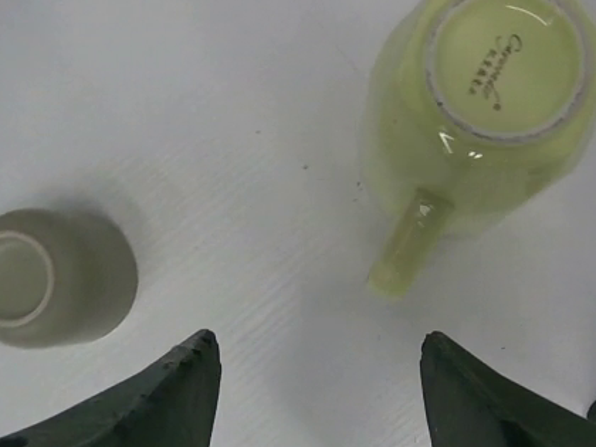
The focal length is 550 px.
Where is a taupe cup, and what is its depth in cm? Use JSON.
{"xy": [47, 278], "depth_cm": 22.6}
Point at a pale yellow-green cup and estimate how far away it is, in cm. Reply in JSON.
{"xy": [488, 80], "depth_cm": 15.9}
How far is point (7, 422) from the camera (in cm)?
28.0
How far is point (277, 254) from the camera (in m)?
0.27
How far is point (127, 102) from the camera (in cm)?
27.7
